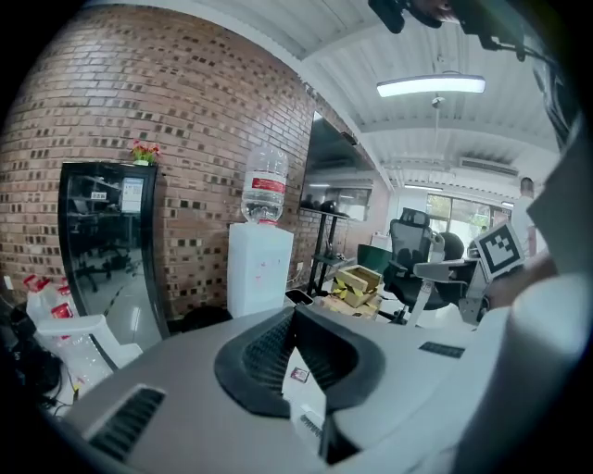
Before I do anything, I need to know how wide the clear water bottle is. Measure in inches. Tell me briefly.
Something like 8.8 inches.
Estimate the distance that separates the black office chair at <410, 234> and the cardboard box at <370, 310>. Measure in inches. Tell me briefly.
approx 35.1 inches
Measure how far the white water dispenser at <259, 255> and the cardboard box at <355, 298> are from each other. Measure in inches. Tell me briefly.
Close to 35.6 inches.
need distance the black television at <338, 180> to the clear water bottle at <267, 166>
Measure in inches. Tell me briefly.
Somewhere around 27.2 inches.
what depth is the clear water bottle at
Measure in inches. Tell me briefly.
That's 28.1 inches.
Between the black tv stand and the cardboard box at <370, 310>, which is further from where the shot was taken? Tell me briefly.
Probably the black tv stand.
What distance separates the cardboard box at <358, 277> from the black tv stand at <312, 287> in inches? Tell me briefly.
Best guess: 20.2 inches.
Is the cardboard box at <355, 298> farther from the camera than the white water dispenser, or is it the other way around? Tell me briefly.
Farther: the cardboard box
